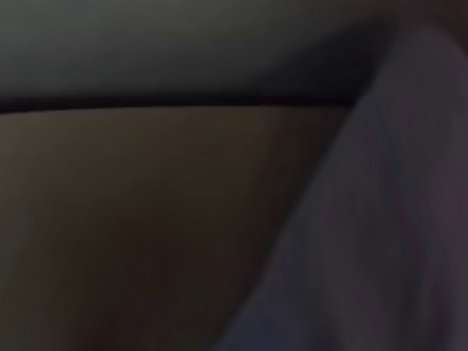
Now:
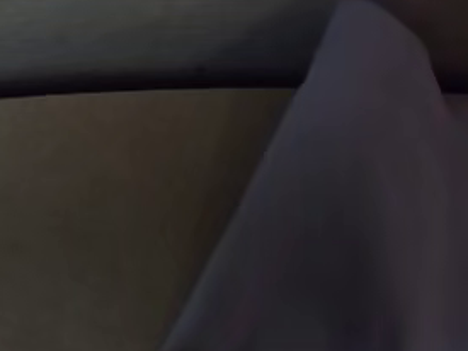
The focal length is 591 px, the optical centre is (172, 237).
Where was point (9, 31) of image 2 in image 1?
[52, 49]
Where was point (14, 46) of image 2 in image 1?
[55, 65]
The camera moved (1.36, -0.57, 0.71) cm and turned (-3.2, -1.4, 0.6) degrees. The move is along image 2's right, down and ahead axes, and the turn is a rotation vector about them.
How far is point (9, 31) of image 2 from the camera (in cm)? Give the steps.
Same point in image 1: (52, 49)
Lens distortion: too large to triangulate
Estimated depth ≈ 14.9 cm
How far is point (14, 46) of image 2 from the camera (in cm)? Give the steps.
Same point in image 1: (55, 65)
Lens distortion: too large to triangulate
Estimated depth ≈ 15.5 cm
